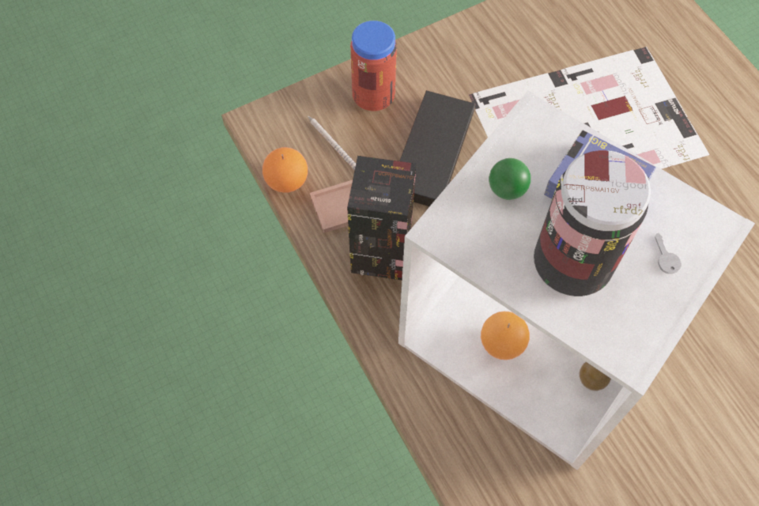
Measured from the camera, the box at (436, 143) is 1.29 m away.
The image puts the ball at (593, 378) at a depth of 1.11 m.
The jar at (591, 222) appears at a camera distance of 0.75 m.
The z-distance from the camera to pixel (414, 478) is 2.02 m.
